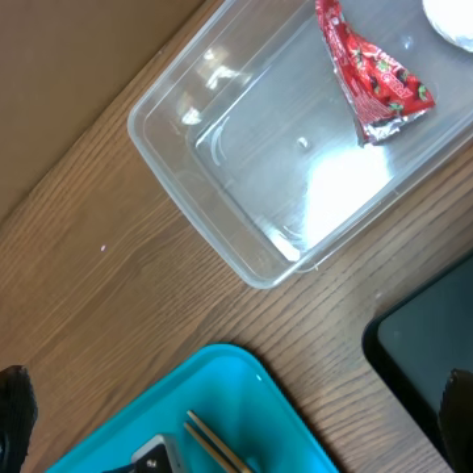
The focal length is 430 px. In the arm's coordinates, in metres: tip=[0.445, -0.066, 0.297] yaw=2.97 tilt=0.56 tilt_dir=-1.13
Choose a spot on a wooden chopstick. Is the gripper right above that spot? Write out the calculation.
Wooden chopstick: pixel (208, 432)
Going straight down, the gripper lands at: (354, 279)
Error right in the picture ≈ -0.143 m
Error up in the picture ≈ -0.160 m
Picture right, in the arm's axes = (cos(yaw), sin(yaw)) = (cos(2.97), sin(2.97)) = (-0.985, 0.171)
Picture up, in the arm's axes = (-sin(yaw), cos(yaw)) = (-0.171, -0.985)
Move = error right * picture right + error up * picture up = -0.143 * (-0.985, 0.171) + (-0.160) * (-0.171, -0.985) = (0.168, 0.133) m
Goal = tip + move = (0.445, -0.066) + (0.168, 0.133) = (0.613, 0.067) m
Length of the move = sqrt(0.168^2 + 0.133^2) = 0.214 m
Lined up (within 0.02 m)? 0.214 >= 0.02, so no
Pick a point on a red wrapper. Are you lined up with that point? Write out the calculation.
Red wrapper: pixel (389, 97)
Going straight down, the gripper lands at: (354, 279)
Error right in the picture ≈ 0.033 m
Error up in the picture ≈ 0.156 m
Picture right, in the arm's axes = (cos(yaw), sin(yaw)) = (cos(2.97), sin(2.97)) = (-0.985, 0.171)
Picture up, in the arm's axes = (-sin(yaw), cos(yaw)) = (-0.171, -0.985)
Move = error right * picture right + error up * picture up = 0.033 * (-0.985, 0.171) + 0.156 * (-0.171, -0.985) = (-0.059, -0.148) m
Goal = tip + move = (0.445, -0.066) + (-0.059, -0.148) = (0.386, -0.214) m
Length of the move = sqrt((-0.059)^2 + (-0.148)^2) = 0.159 m
Lined up (within 0.02 m)? 0.159 >= 0.02, so no
